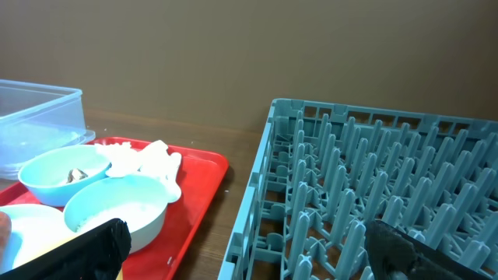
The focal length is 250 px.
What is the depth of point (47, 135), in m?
0.470
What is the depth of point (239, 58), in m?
0.572
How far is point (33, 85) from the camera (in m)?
0.548
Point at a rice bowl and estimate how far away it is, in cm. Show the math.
Pixel: (117, 206)
Edge pixels: (78, 191), (164, 221)
Size in the image = √((164 − 78)² + (221 − 191)²) = 91 px
True size ≈ 11.8 cm
Distance = focal length × true size ÷ size in the image = 250 × 11.8 ÷ 91 = 32.4 cm
